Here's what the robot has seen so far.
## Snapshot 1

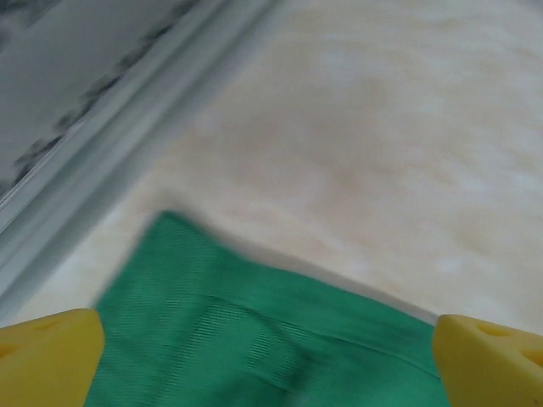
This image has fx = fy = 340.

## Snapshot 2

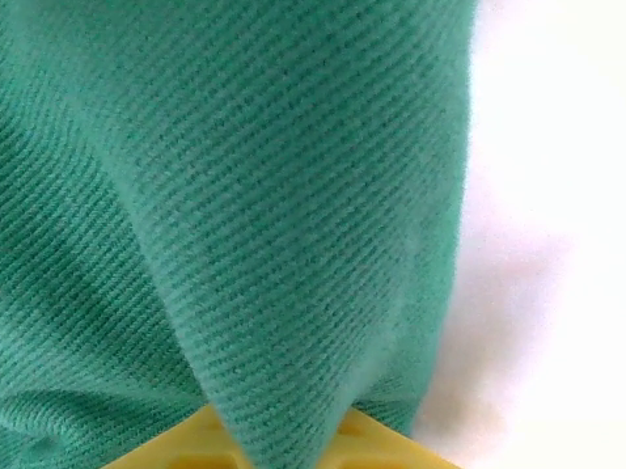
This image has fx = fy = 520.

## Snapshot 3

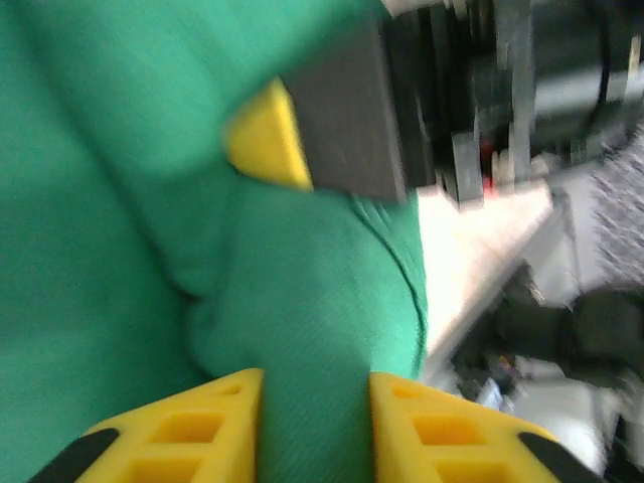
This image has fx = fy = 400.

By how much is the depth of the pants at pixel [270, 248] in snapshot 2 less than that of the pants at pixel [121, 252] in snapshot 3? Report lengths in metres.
0.094
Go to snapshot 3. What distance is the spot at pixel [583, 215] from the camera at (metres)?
0.621
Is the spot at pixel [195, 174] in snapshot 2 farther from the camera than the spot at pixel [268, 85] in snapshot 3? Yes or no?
no
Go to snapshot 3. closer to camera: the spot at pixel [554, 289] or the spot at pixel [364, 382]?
spot at pixel [364, 382]
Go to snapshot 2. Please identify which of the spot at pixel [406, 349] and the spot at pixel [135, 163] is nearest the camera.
spot at pixel [135, 163]
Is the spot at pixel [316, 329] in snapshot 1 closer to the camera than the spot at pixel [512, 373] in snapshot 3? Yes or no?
yes
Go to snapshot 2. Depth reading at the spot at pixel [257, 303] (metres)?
0.065
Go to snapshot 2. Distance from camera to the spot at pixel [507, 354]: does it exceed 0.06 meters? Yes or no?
yes
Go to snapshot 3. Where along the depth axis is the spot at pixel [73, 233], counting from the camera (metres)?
0.146
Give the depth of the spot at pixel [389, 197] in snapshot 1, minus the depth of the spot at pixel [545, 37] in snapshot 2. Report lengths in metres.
0.132
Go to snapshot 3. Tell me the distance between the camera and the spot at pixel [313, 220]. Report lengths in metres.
0.122
